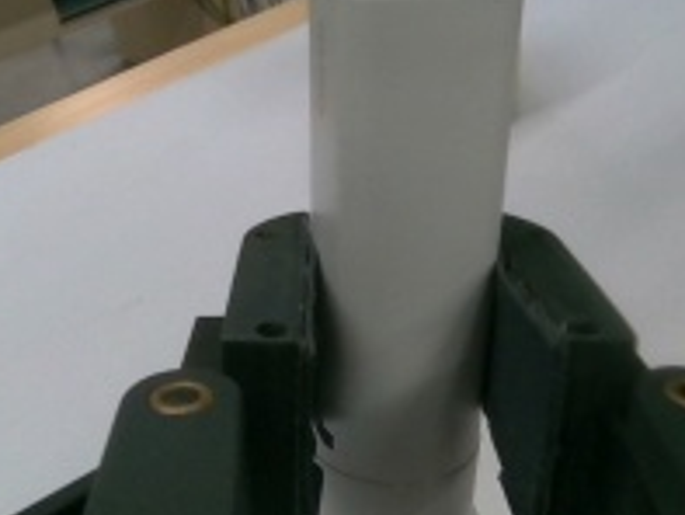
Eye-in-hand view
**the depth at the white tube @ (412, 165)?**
8.4 cm, roughly.

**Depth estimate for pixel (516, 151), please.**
It's about 36.3 cm away.

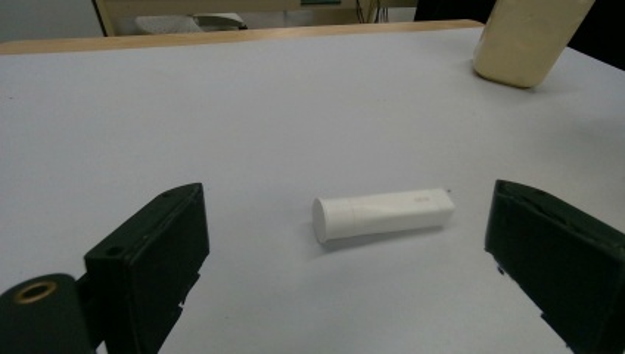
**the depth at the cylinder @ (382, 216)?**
19.3 cm, roughly.

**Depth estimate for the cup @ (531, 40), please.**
It's about 35.1 cm away.

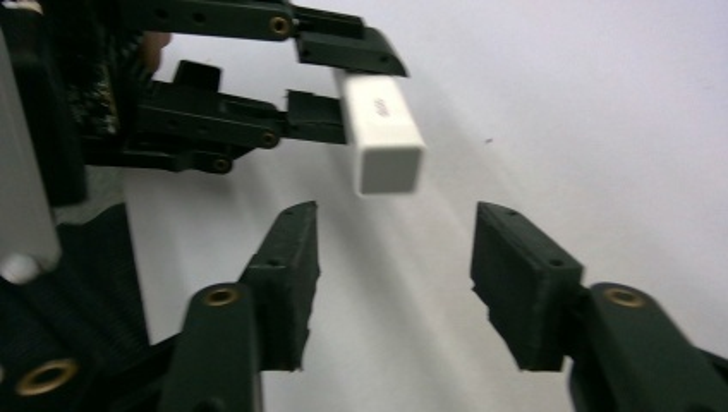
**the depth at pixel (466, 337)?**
16.3 cm, roughly.

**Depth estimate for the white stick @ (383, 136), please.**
It's about 10.6 cm away.

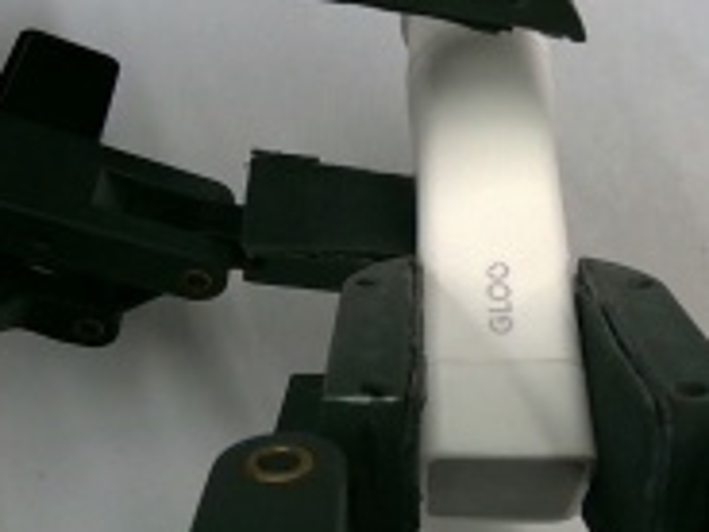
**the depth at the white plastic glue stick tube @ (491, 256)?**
8.6 cm, roughly.

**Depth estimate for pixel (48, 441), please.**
It's about 18.9 cm away.

